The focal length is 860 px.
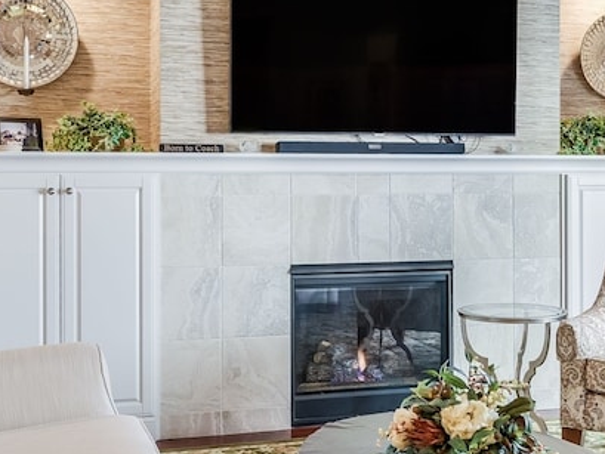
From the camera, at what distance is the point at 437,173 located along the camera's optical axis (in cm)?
419

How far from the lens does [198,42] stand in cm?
407

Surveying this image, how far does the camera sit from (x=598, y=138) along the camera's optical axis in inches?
181

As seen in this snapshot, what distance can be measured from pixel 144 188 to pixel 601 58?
282cm

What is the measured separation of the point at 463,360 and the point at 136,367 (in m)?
1.62

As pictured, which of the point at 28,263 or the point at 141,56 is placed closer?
the point at 28,263

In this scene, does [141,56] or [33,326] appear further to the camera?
[141,56]

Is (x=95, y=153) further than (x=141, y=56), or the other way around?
(x=141, y=56)

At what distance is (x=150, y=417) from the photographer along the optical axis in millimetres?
3840

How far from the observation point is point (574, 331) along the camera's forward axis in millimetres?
3163

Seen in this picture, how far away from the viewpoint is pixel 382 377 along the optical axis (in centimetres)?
423

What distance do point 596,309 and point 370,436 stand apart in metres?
1.50

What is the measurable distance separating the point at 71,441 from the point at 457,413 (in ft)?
3.26

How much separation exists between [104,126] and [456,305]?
1897 millimetres

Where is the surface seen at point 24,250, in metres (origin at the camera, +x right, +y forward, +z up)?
(-1.19, 3.72, -0.10)

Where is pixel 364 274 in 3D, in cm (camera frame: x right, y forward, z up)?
(30, 410, -23)

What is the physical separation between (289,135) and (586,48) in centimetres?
198

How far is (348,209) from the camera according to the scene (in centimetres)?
408

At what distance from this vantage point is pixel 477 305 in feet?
13.1

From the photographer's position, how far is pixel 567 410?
3.15 meters

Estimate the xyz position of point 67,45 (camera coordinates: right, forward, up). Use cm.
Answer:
(-116, 428, 90)
